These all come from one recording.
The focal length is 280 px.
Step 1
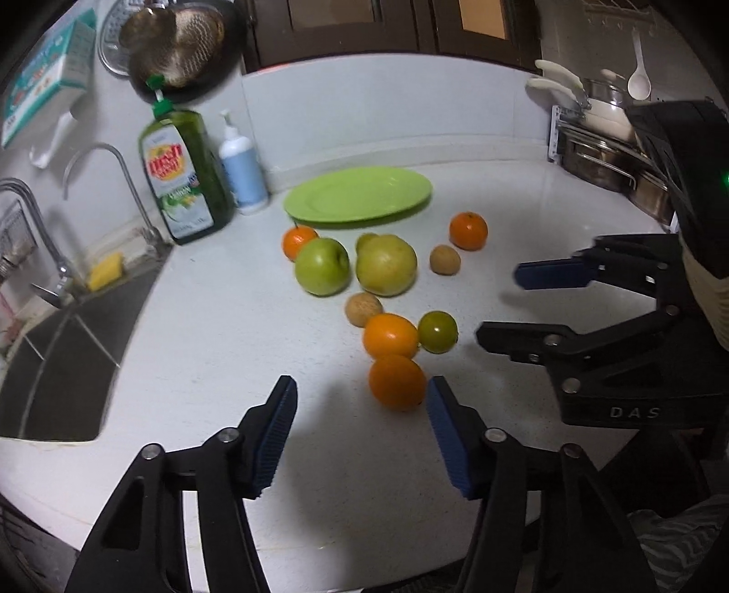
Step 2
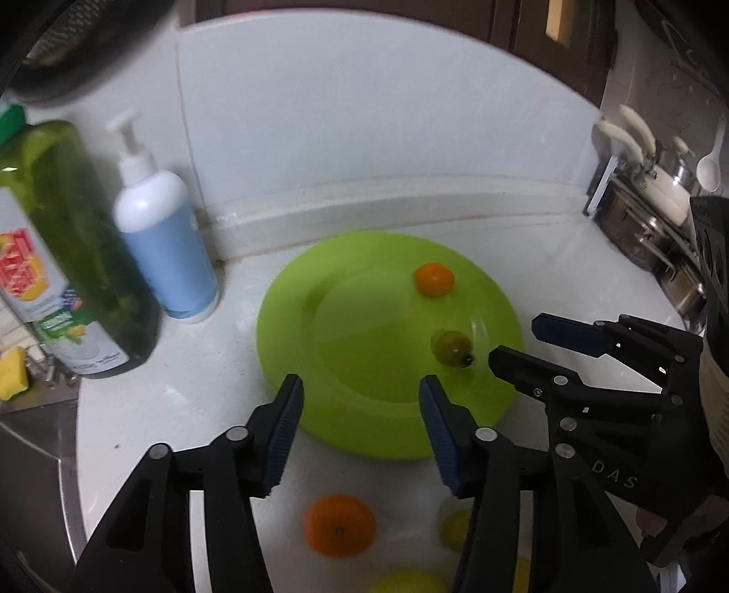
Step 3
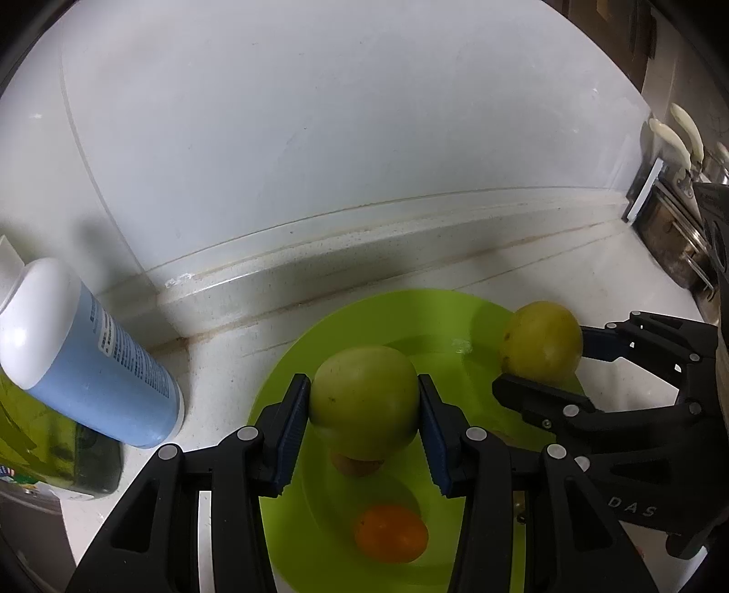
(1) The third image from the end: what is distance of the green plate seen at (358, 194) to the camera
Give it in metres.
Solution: Its depth is about 0.414 m.
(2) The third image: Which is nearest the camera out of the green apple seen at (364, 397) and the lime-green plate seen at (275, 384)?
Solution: That's the green apple.
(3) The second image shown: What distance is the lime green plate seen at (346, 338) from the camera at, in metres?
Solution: Estimated at 0.223 m.
